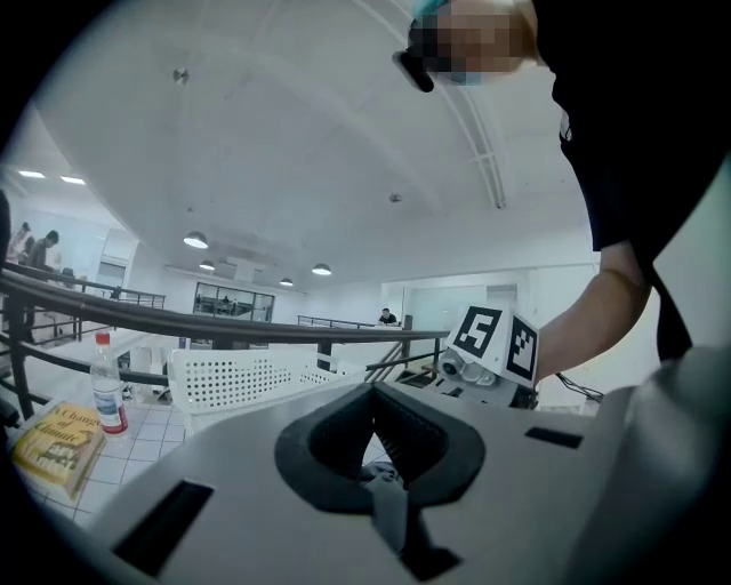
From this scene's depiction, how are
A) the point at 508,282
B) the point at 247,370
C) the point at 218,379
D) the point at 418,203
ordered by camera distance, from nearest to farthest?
the point at 218,379 → the point at 247,370 → the point at 418,203 → the point at 508,282

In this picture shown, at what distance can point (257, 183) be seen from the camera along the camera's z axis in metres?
2.929

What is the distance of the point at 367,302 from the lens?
5.179 m

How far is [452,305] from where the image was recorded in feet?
16.201

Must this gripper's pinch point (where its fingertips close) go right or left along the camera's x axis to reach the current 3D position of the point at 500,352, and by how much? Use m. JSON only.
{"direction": "right", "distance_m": 0.123}

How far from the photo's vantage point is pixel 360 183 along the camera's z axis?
3044 millimetres

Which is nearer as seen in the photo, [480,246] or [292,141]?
[292,141]

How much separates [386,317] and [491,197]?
3.646 metres

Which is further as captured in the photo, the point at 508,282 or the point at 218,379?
the point at 508,282

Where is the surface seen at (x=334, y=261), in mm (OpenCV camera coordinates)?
(-1129, -1159, 5840)

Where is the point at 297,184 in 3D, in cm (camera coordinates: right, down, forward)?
(-143.2, -228.2, 307.7)

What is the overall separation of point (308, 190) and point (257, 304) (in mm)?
4765

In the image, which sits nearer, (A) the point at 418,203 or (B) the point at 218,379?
(B) the point at 218,379

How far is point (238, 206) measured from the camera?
3.520m

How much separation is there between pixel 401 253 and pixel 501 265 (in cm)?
227.0

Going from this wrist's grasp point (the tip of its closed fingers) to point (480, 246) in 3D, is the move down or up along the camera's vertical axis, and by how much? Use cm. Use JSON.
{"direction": "up", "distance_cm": 101.4}

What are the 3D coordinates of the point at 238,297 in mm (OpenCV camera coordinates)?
(-4872, 118, 5658)

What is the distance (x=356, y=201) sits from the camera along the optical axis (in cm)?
357.8

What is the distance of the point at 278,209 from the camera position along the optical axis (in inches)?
150.21

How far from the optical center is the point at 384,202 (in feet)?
11.634

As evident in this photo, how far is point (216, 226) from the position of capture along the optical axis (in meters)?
4.170

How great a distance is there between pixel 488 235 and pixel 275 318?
699.2 cm

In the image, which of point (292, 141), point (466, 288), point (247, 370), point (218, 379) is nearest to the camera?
point (218, 379)

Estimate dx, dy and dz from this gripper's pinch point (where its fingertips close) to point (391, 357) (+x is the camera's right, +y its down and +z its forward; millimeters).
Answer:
(514, 1285, 3430)

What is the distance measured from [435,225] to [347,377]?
4081 millimetres

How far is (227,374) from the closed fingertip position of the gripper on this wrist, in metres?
0.405

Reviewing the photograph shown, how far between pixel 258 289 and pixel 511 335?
23.210 ft
